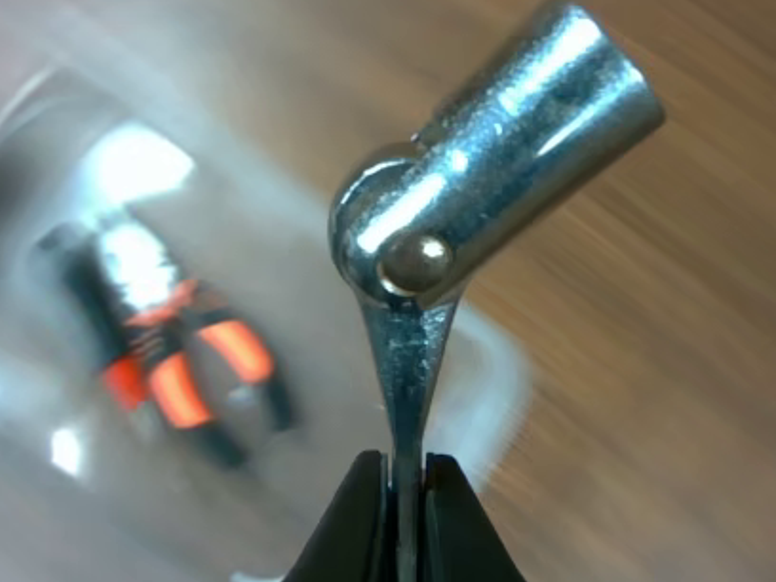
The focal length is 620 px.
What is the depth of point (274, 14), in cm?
35.1
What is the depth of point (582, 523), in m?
0.306
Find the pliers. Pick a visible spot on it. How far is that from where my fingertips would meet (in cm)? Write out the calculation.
Where the fingertips would meet: at (403, 481), depth ~ 9.5 cm
Pliers: at (164, 320), depth ~ 32.1 cm
Forward = object depth - fingertip depth = 32.1 - 9.5 = 22.6 cm
Right of the fingertips ~ -12.5 cm
Down from the fingertips ~ 0.0 cm
Distance = sqrt(forward**2 + right**2 + down**2) = sqrt(22.6**2 + (-12.5)**2 + 0.0**2) = 25.8 cm
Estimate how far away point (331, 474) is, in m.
0.309
